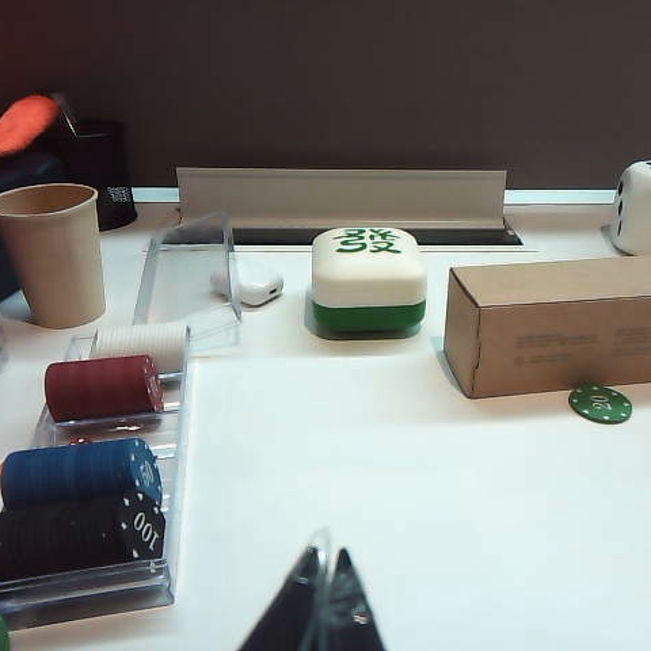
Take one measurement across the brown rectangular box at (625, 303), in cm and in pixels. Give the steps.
Actual size: about 9.0 cm
Edges: (622, 256), (631, 382)
Size in the image = sqrt((631 - 622)^2 + (382 - 256)^2) = 126 px
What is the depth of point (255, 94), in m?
0.67
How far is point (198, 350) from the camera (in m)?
0.45
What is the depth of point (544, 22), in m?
0.65
